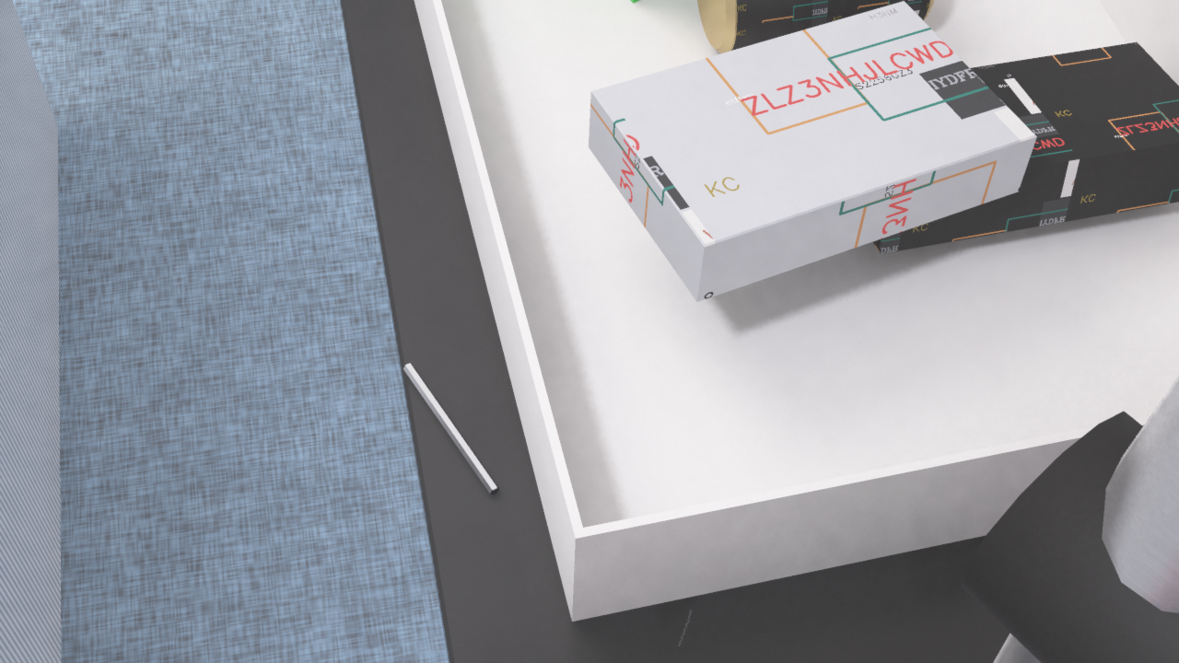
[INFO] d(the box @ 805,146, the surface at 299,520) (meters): 1.022
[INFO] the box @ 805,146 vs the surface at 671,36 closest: box @ 805,146
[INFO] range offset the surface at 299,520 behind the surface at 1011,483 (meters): 0.940
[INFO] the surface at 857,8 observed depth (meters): 0.844
